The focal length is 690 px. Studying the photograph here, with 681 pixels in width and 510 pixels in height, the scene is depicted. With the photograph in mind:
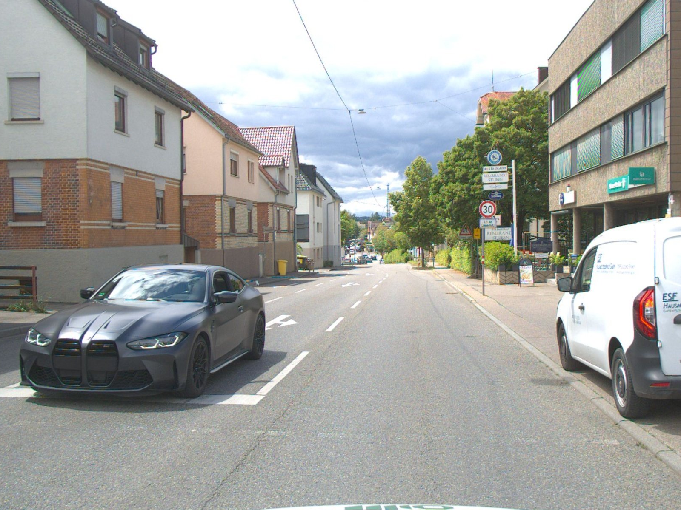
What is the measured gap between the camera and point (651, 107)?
2207 cm

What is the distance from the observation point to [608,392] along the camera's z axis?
7606mm

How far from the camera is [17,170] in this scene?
21.5m

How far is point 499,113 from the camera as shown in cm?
4231

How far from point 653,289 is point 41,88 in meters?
20.4

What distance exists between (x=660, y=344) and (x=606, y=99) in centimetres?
2273

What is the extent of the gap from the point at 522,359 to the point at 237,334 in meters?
4.35

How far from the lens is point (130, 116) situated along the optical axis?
81.1 feet

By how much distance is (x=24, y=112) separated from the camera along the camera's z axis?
71.3ft

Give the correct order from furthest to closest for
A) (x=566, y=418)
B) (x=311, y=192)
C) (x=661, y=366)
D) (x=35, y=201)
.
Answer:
(x=311, y=192), (x=35, y=201), (x=566, y=418), (x=661, y=366)

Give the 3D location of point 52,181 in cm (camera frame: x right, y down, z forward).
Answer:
(-897, -219, 2171)

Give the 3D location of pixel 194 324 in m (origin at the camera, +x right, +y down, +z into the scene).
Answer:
(-1.63, 0.74, 7.76)

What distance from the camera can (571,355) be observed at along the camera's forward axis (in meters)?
9.01

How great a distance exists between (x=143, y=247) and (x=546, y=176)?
2596 centimetres

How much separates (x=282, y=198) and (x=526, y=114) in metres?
19.8

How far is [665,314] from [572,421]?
54.4 inches

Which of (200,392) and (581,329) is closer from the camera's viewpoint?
(200,392)

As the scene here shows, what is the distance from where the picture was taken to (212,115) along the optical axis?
44.1 metres

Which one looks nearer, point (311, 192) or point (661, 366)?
point (661, 366)

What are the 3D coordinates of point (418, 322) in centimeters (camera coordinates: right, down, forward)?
(184, 151, 1608)

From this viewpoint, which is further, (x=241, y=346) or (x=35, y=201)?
(x=35, y=201)

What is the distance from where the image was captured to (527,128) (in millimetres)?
41568

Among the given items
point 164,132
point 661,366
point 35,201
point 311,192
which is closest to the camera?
point 661,366
